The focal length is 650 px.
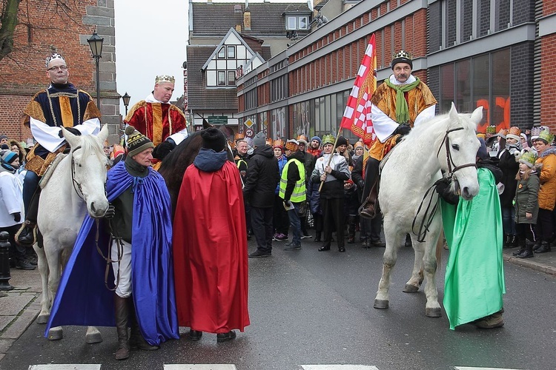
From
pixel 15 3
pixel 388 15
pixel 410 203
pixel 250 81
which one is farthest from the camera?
pixel 250 81

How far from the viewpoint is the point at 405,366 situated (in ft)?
17.5

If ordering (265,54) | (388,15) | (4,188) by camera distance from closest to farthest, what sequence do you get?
1. (4,188)
2. (388,15)
3. (265,54)

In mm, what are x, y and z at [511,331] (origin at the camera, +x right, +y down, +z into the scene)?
(2324, 1459, 6449)

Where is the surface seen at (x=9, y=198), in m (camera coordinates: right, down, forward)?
(-4.25, 0.22, 10.23)

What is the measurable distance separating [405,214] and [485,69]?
13.2 metres

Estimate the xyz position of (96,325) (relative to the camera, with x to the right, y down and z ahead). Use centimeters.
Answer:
(-166, 128, 591)

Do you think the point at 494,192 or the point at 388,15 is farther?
the point at 388,15

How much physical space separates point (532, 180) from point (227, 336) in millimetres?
6886

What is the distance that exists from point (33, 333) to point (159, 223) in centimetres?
193

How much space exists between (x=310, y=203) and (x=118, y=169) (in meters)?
8.71

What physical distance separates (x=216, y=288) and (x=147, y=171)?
1258 millimetres

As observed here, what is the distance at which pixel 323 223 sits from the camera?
13445mm

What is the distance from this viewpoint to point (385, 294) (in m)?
7.44

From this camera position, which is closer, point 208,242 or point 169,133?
point 208,242

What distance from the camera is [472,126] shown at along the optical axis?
630cm

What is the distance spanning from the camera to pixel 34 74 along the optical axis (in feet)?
86.8

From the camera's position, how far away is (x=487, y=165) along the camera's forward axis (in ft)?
22.3

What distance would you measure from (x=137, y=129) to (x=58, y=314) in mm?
2687

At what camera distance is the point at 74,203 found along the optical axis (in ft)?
20.5

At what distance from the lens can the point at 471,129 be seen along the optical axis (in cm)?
630

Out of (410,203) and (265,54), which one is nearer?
(410,203)

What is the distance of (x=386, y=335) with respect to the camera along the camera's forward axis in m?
6.29
